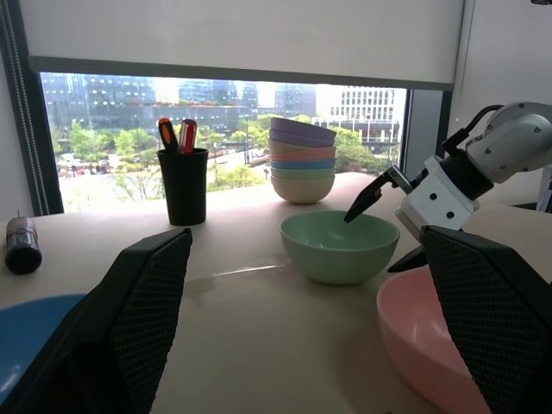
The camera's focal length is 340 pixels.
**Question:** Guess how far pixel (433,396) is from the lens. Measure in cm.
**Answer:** 19.8 centimetres or so.

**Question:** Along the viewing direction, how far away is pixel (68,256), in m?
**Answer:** About 0.438 metres.

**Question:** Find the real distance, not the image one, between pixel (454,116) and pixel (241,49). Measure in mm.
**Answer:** Roughly 781 millimetres.

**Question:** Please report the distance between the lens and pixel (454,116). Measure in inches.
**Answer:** 45.7 inches.

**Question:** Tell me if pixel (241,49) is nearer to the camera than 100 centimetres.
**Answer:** yes

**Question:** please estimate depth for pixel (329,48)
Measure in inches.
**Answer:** It's roughly 35.7 inches from the lens.

